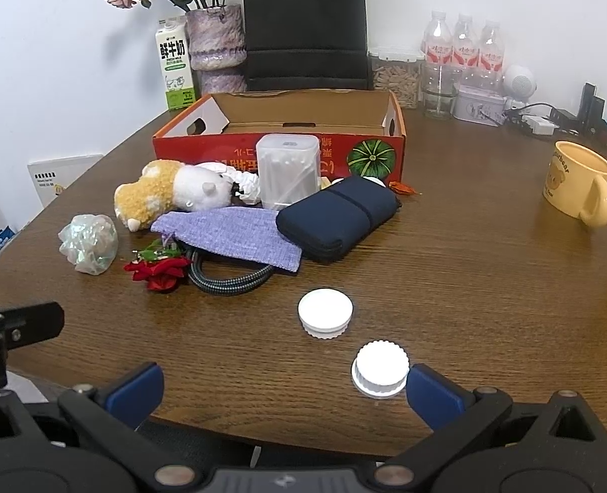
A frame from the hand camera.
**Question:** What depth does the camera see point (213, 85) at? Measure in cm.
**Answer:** About 78.4 centimetres.

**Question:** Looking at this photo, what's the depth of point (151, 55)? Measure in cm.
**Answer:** About 86.0 centimetres.

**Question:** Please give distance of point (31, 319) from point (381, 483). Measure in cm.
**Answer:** About 16.4 centimetres.

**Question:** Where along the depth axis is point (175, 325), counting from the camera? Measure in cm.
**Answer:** About 29.8 centimetres.

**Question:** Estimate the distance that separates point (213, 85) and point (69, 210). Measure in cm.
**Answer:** About 46.3 centimetres.

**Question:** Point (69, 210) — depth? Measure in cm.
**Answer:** About 47.6 centimetres.

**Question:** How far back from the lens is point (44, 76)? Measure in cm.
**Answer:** About 92.1 centimetres.

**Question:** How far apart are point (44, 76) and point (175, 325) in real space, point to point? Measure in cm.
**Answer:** About 116.3 centimetres.

